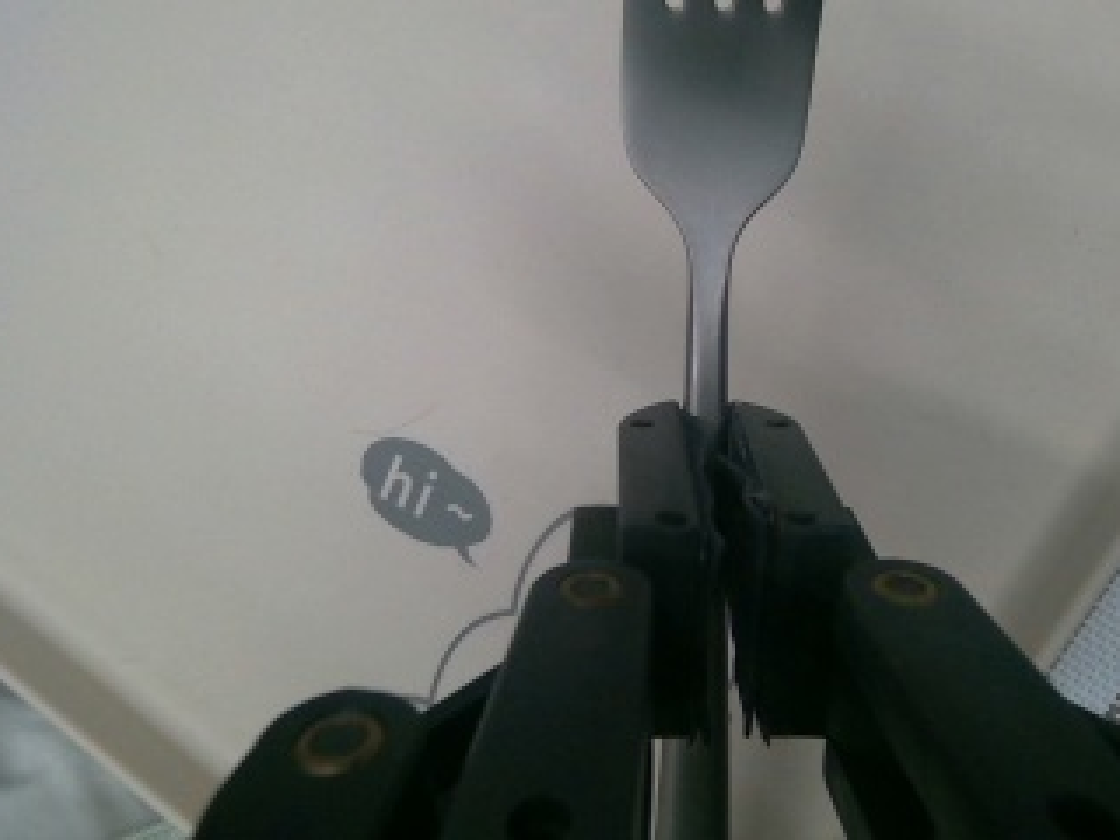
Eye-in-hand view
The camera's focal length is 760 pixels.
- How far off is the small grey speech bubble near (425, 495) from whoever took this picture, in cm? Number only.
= 16.2
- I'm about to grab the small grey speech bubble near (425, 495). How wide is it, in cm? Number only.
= 1.8
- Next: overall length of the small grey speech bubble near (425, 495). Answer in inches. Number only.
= 1.3
